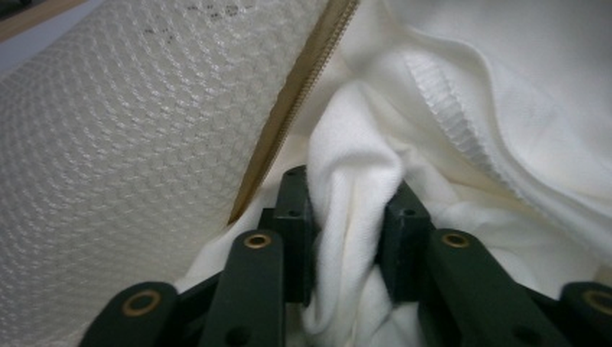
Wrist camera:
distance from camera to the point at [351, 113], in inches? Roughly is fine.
~3 in
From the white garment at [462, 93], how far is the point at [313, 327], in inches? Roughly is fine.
~3 in
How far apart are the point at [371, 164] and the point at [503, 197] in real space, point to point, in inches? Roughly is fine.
~2 in
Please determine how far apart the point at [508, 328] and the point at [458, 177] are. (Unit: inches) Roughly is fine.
~2 in
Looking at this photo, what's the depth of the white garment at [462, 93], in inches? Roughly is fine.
~4 in
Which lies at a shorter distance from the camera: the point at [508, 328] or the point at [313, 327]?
the point at [508, 328]
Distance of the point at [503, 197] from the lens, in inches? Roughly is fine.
~4 in
